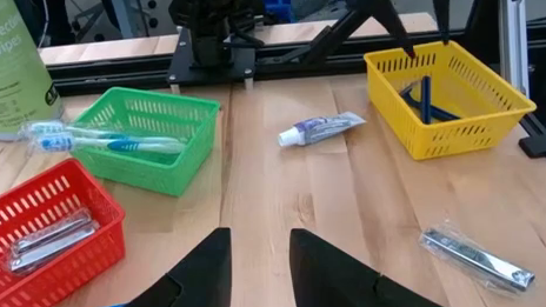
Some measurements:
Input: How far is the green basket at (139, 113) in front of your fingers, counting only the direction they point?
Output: About 380 millimeters.
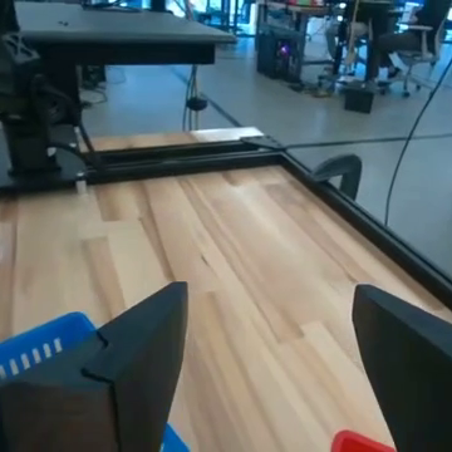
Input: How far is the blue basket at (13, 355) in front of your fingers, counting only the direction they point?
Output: About 114 millimeters.
